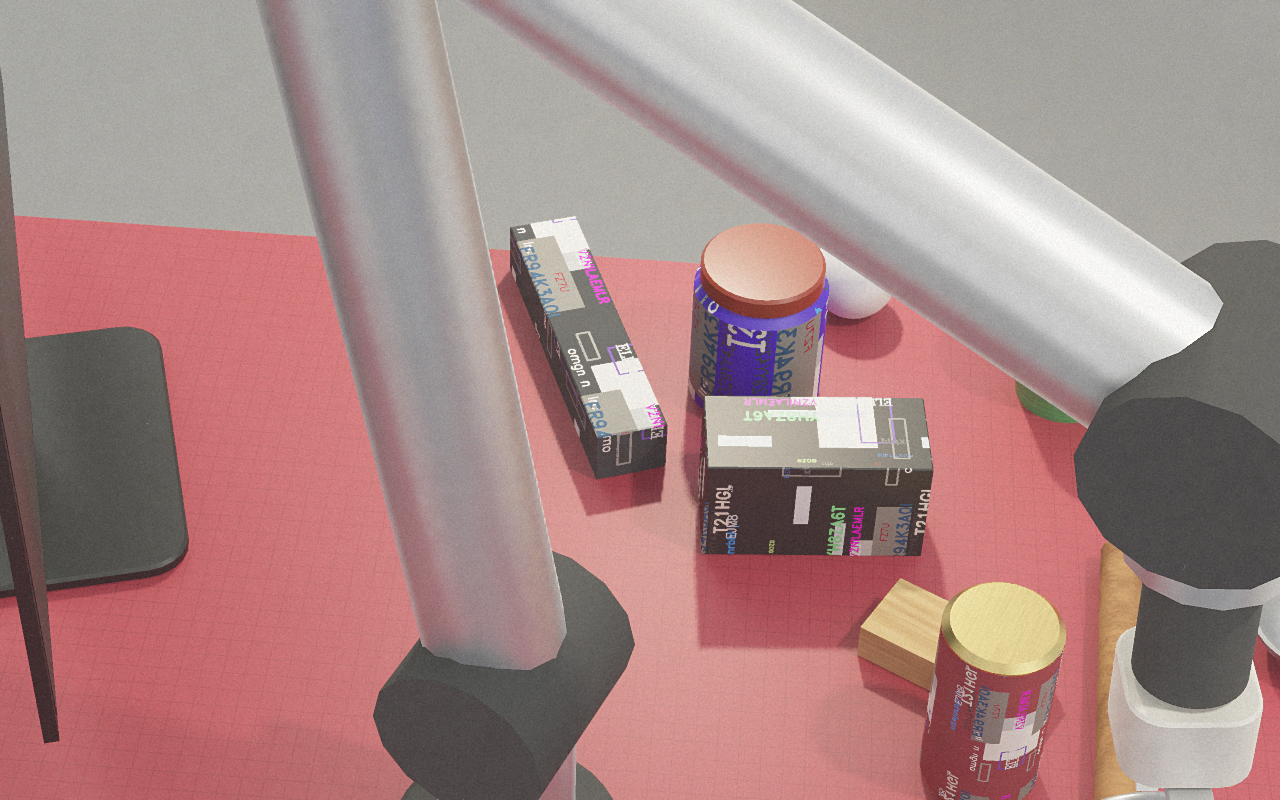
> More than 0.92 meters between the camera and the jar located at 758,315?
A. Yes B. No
A
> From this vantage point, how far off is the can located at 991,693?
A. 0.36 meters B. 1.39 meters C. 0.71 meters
B
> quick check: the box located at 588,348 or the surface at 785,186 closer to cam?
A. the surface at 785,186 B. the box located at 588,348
A
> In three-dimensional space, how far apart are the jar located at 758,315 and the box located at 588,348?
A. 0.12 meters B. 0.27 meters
A
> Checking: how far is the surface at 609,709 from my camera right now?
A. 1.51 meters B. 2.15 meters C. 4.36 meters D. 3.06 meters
A
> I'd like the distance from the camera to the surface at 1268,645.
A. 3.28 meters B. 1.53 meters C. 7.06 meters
B
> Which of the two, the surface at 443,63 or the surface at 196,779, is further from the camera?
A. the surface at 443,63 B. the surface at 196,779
B
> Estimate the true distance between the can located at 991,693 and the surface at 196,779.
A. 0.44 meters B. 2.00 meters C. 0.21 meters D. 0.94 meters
A
